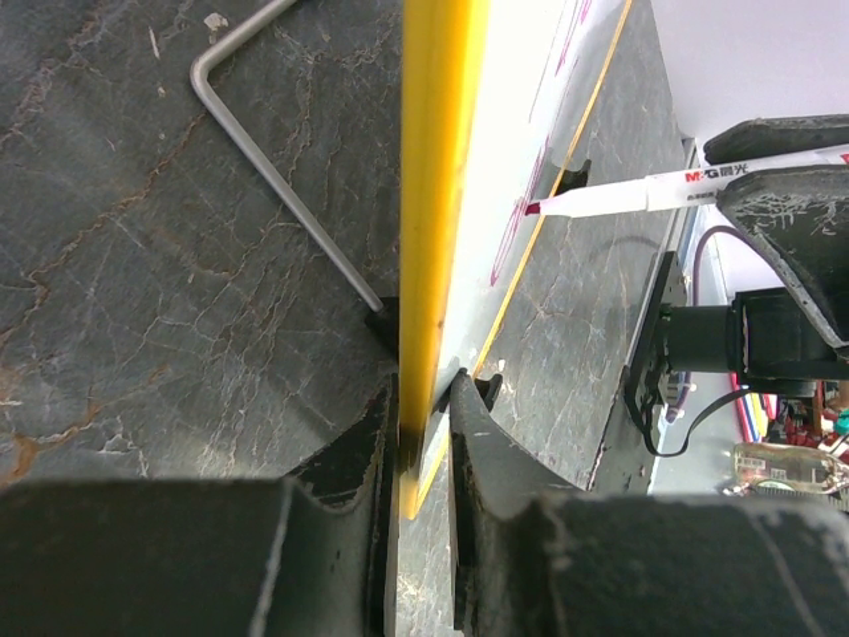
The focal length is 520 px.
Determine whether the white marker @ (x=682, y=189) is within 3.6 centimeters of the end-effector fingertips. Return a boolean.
false
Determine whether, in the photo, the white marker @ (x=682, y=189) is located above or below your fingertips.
above
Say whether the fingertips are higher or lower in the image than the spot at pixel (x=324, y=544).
higher
